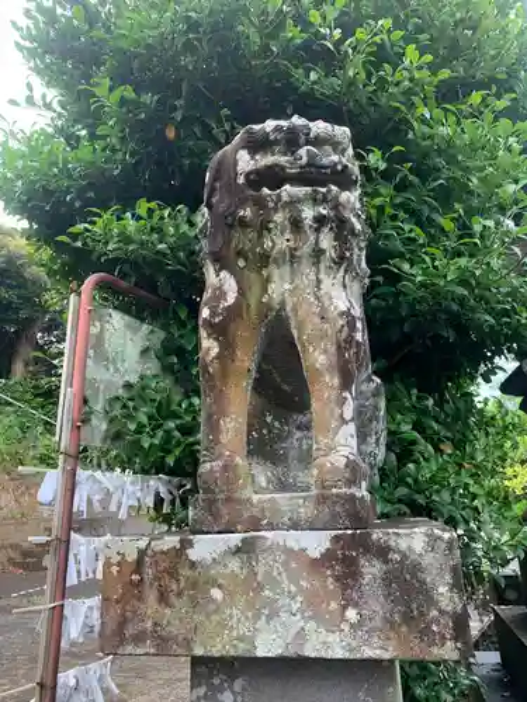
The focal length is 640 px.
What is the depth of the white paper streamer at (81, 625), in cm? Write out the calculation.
Endpoints: (80, 598), (80, 643)
Physical size ~ 14.9 cm
Size in the image = 643 - 598 = 45 px
Depth = focal length * physical size / size in the image = 640 * 14.9 / 45 = 211.9 cm
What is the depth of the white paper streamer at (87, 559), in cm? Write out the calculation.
Endpoints: (72, 532), (72, 586)
Physical size ~ 17.7 cm
Size in the image = 586 - 532 = 54 px
Depth = focal length * physical size / size in the image = 640 * 17.7 / 54 = 209.8 cm
